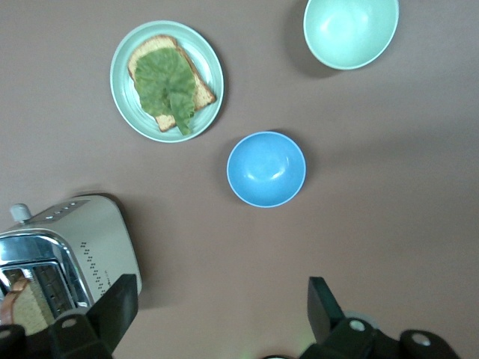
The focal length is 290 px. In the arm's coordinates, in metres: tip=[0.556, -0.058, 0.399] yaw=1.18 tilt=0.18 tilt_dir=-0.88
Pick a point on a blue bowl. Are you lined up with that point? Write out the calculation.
Blue bowl: pixel (266, 164)
Going straight down, the gripper lands at: (254, 164)
Gap right in the picture ≈ 0.023 m
Gap up in the picture ≈ 0.000 m
Picture right, in the arm's axes = (cos(yaw), sin(yaw)) = (cos(1.18), sin(1.18)) = (0.381, 0.925)
Picture up, in the arm's axes = (-sin(yaw), cos(yaw)) = (-0.925, 0.381)
Move = gap right × picture right + gap up × picture up = 0.023 × (0.381, 0.925) + 0.000 × (-0.925, 0.381) = (0.009, 0.021) m
New position = tip + move = (0.556, -0.058) + (0.009, 0.021) = (0.565, -0.037) m
Length of the move = √(0.009² + 0.021²) = 0.023 m
Lined up (within 0.02 m)? 0.023 ≥ 0.02, so no
